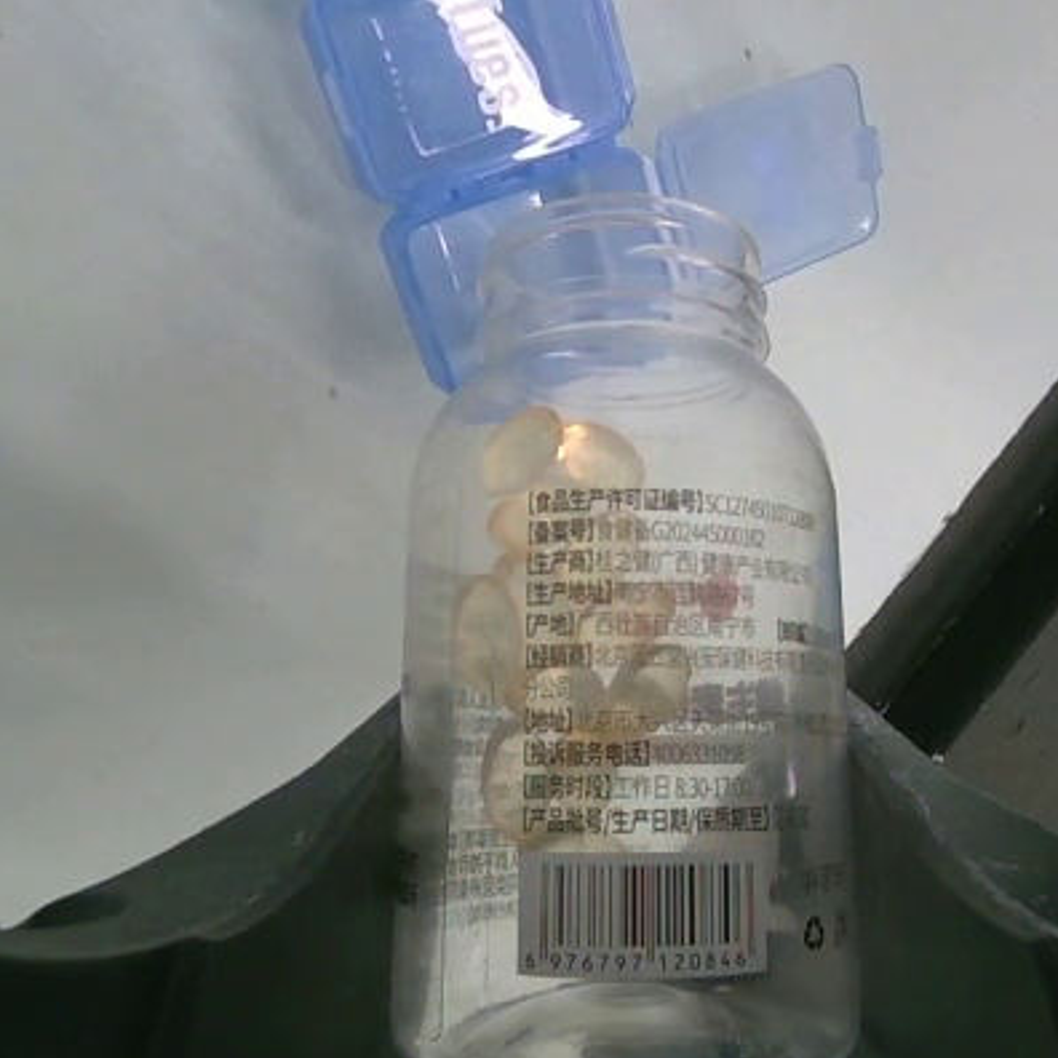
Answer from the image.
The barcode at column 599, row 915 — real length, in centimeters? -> 2
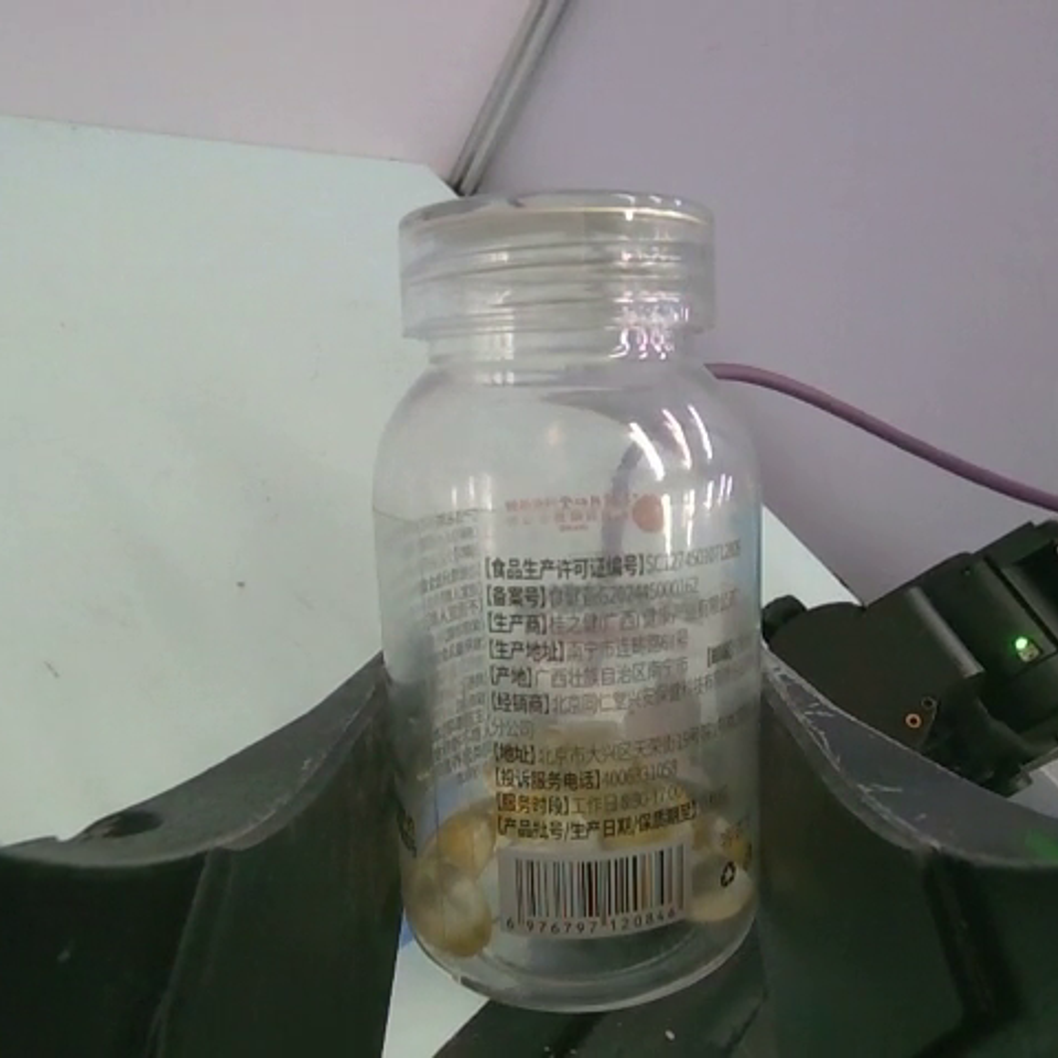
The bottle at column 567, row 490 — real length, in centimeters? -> 9
